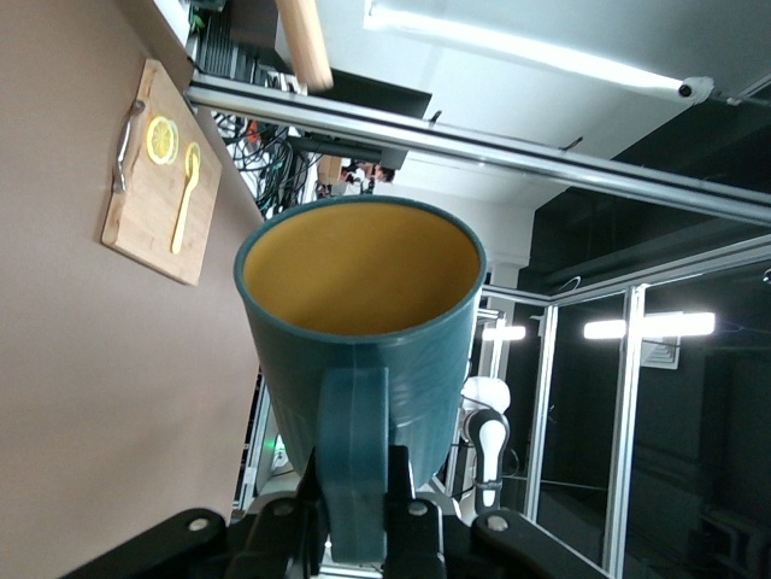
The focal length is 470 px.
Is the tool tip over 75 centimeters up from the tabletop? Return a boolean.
false
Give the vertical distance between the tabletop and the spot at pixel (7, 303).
It's 0.0 centimeters up.
